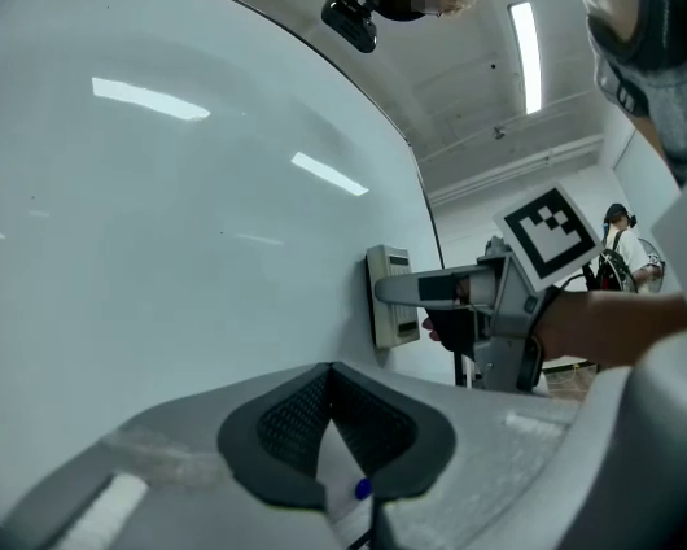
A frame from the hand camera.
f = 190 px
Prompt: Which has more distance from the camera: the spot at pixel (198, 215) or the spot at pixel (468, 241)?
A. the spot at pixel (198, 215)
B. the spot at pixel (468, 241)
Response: B. the spot at pixel (468, 241)

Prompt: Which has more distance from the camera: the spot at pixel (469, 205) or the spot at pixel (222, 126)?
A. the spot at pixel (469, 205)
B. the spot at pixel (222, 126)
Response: A. the spot at pixel (469, 205)

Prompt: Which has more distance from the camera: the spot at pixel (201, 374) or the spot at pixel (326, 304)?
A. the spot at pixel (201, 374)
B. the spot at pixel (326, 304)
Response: B. the spot at pixel (326, 304)

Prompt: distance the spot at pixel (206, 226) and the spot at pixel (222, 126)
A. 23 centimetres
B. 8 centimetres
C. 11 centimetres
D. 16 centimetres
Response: C. 11 centimetres

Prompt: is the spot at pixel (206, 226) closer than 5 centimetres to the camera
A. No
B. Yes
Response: A. No

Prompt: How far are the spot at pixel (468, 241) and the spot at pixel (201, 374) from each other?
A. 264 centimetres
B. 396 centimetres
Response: B. 396 centimetres

